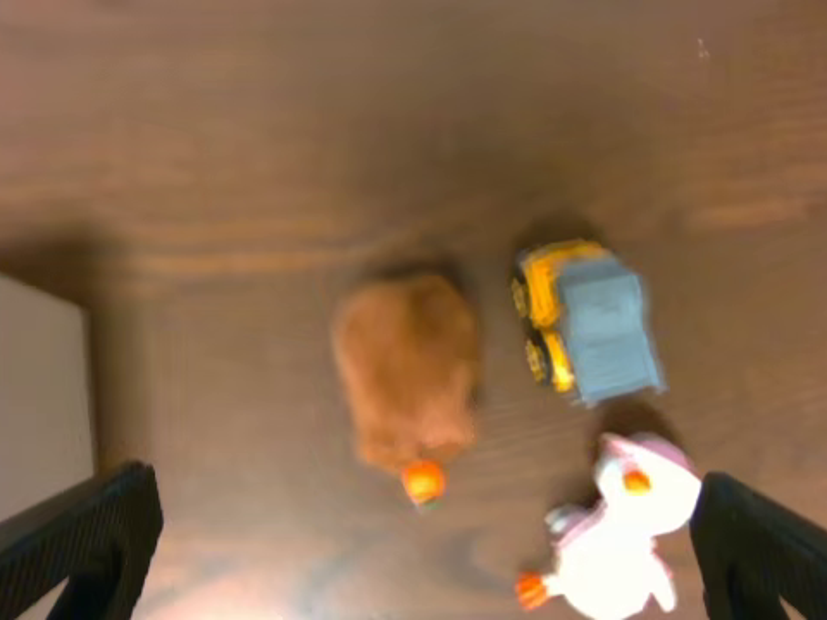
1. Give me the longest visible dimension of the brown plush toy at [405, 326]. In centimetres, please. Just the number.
12.5
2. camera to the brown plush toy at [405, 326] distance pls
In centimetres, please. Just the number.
29.3
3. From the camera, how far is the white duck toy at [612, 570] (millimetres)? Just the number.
314
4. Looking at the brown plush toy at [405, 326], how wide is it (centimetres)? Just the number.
7.1
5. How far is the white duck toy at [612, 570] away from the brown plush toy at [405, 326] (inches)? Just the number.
7.2
